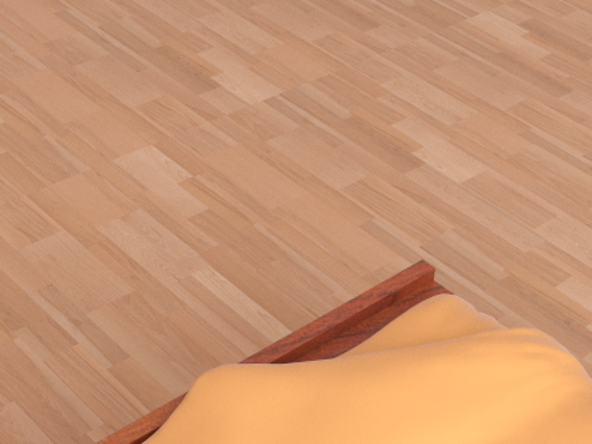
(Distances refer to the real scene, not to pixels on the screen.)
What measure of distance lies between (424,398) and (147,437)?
9.1 inches

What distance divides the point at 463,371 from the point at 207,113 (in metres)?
1.04

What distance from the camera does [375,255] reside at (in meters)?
1.74

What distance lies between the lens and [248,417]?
104 centimetres

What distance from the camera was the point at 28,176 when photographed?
73.9 inches

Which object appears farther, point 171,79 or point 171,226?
point 171,79

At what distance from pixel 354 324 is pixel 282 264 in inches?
20.9

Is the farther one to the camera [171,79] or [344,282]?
[171,79]

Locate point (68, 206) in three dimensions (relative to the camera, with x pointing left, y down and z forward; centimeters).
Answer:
(32, -2, 182)

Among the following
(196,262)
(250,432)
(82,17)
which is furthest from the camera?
(82,17)

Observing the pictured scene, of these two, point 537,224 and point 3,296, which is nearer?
point 3,296

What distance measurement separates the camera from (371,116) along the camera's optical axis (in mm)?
2034

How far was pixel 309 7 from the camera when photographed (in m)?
2.34

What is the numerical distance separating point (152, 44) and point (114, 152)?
34cm

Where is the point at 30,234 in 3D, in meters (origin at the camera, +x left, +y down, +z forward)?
(0.36, 0.01, 1.77)

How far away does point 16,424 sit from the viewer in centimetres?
149

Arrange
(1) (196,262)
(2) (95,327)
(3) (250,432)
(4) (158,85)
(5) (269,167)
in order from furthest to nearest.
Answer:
(4) (158,85) > (5) (269,167) > (1) (196,262) > (2) (95,327) > (3) (250,432)

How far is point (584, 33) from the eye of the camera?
2292 mm

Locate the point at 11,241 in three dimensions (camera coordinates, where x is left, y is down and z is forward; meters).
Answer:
(0.38, 0.02, 1.75)

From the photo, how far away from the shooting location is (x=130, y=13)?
7.53 feet

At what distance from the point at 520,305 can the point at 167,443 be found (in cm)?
74

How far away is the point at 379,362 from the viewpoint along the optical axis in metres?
1.08

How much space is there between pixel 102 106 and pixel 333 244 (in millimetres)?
502
